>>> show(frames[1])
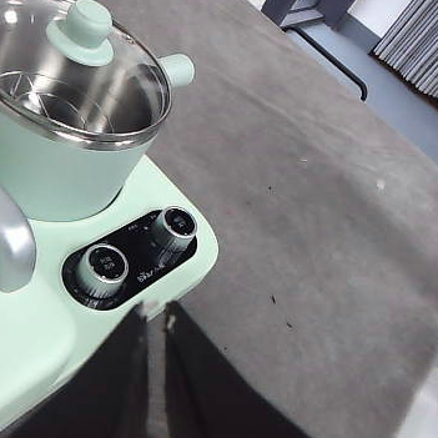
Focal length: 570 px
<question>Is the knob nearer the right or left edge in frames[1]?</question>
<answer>left</answer>
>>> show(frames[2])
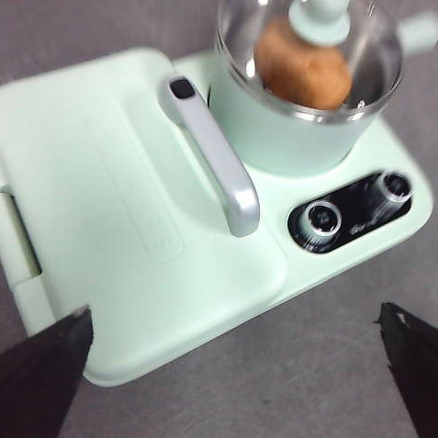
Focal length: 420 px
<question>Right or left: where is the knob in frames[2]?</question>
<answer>right</answer>
